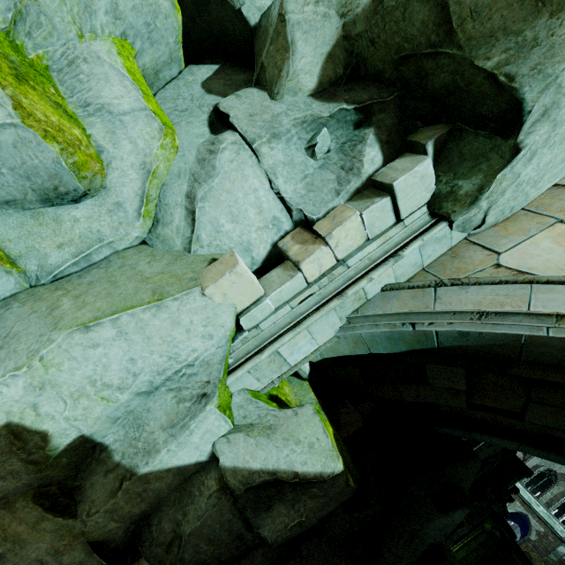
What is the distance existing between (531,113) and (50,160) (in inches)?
171

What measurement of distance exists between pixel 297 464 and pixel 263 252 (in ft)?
7.49

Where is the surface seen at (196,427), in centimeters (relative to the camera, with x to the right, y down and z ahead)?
(-86, 145, 282)

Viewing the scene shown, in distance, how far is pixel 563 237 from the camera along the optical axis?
2.88 metres

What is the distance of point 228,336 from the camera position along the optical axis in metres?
3.01

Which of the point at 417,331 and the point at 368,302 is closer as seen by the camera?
the point at 417,331

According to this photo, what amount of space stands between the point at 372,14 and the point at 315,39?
604 millimetres

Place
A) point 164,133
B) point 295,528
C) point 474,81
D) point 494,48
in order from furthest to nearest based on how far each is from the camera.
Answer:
point 164,133 > point 295,528 > point 474,81 > point 494,48

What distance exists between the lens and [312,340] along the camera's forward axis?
3279 millimetres

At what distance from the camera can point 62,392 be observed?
2.50 m

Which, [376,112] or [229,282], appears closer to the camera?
[229,282]

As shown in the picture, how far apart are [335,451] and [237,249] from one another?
2399 mm

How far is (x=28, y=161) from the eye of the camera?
2670mm

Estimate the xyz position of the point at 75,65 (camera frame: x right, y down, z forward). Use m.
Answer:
(-2.44, -2.55, 3.33)

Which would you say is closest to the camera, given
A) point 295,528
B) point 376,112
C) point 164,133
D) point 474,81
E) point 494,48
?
point 494,48

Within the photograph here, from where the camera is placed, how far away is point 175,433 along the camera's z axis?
2809 mm

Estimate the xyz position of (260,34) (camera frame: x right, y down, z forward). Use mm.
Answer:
(-290, -3316, 3783)

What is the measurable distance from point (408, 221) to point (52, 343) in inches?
143

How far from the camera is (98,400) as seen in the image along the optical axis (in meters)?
2.69

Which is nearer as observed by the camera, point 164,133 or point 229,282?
point 229,282

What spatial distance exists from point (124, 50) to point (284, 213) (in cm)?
287

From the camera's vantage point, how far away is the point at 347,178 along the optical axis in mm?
3195

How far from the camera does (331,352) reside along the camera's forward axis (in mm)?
3697
